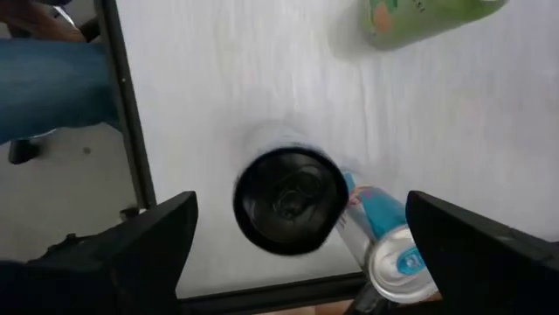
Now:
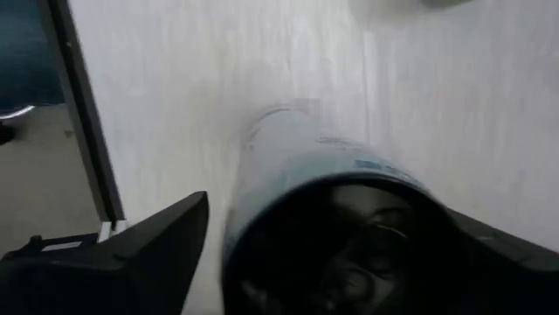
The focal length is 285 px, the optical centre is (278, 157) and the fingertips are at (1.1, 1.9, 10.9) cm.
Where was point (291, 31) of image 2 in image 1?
[278, 67]
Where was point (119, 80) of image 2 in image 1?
[157, 101]
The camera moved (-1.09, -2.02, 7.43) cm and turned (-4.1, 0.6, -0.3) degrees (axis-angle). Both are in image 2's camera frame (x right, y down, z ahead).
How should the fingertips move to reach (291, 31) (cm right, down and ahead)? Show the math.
Match in image 1: (278, 67)
Lens distortion: small, but the point shifts too little to triangulate reliably
Depth ≈ 19.7 cm
Right of the camera = (x - centre x) × depth / focal length = (291 - 278) × 19.7 / 285 = 0.9 cm
Down from the camera = (y - centre y) × depth / focal length = (31 - 157) × 19.7 / 285 = -8.7 cm
From the fingertips = (right, down, depth) - fingertips = (0.9, -8.7, 19.7) - (1.1, 1.9, 10.9) = (-0.2, -10.6, 8.8) cm
Would closing now pinch that exact spot? no
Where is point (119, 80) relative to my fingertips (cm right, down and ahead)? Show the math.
Match in image 1: (157, 101)
Lens distortion: small
With the camera's turn undone = (157, 101) rotated by (4.1, -0.6, 0.3) degrees = (152, 79)
Shift in x = 152 - 119 = 33 px
Pixels from centre = 152 - 278 = -126 px
Depth = (focal length × move right - pixels from centre × move ahead) / shift = (285 × (-1.09) - (-126) × 7.43) / 33 = (-310.65 - (-936.18)) / 33 = 625.53 / 33 = 19.0 cm
Right of the camera ≈ -10.8 cm
Down from the camera ≈ -5.1 cm
From the fingertips = (right, down, depth) - fingertips = (-10.8, -5.1, 19.0) - (1.1, 1.9, 10.9) = (-11.9, -7.0, 8.1) cm
Would closing now pinch that exact spot? no
